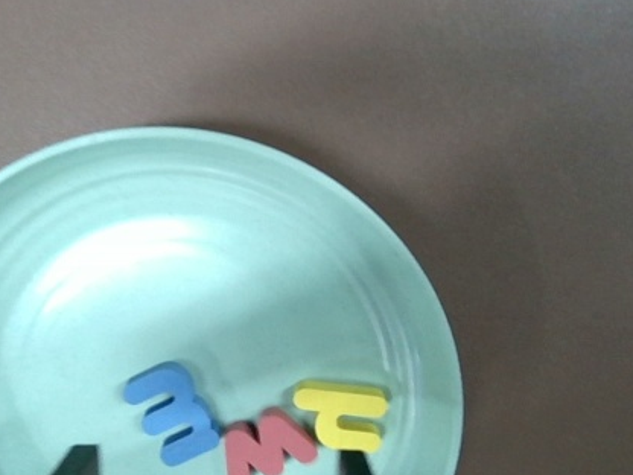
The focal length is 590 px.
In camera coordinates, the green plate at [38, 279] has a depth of 203 millimeters.
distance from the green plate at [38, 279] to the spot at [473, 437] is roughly 175 millimeters
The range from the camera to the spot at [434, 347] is 199 millimeters.
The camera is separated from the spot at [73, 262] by 203 millimeters.
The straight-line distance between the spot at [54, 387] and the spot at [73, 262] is 50 millimeters.
